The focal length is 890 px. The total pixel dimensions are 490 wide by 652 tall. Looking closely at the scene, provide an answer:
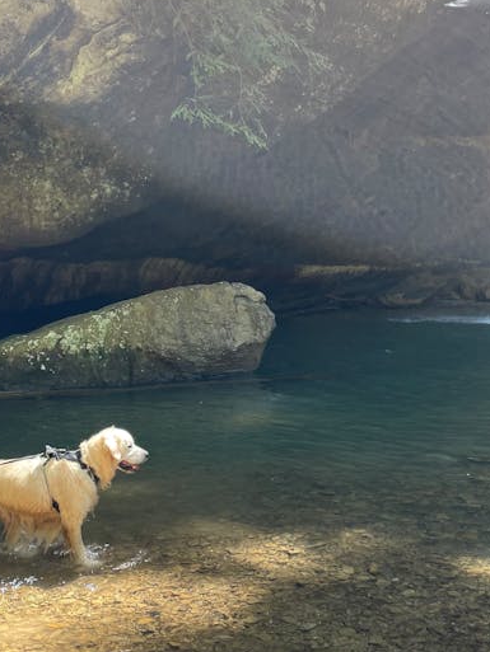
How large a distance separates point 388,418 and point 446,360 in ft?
19.7

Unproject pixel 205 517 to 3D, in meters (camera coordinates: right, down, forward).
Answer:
(-0.35, 1.72, 8.17)

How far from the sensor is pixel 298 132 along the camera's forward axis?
21124mm

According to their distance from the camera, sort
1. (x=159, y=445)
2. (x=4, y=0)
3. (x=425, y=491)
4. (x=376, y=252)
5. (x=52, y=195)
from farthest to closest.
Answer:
(x=376, y=252)
(x=52, y=195)
(x=4, y=0)
(x=159, y=445)
(x=425, y=491)

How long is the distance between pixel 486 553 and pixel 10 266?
1535cm

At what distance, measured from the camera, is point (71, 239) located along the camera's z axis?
18.0 m

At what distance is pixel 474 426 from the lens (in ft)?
39.4

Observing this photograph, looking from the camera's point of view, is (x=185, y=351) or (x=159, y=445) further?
(x=185, y=351)

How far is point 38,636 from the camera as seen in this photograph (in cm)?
565

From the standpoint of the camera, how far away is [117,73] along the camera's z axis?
51.7ft

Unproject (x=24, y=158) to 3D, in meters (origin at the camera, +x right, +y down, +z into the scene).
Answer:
(-4.03, -3.09, 16.33)

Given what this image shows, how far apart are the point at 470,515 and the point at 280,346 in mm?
12691

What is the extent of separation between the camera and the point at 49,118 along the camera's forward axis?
15.8 meters

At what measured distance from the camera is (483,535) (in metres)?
7.41

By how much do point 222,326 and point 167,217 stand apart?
4246 mm

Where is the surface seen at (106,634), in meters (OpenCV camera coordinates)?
(-0.84, 1.88, 5.62)

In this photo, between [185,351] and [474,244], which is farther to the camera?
[474,244]

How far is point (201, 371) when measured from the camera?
54.4 feet

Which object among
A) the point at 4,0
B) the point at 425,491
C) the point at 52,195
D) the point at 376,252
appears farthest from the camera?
the point at 376,252

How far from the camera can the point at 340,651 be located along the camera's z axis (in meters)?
5.31

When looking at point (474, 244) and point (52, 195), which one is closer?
point (52, 195)

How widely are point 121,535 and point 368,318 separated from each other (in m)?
18.8

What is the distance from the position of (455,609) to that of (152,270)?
16.9 m
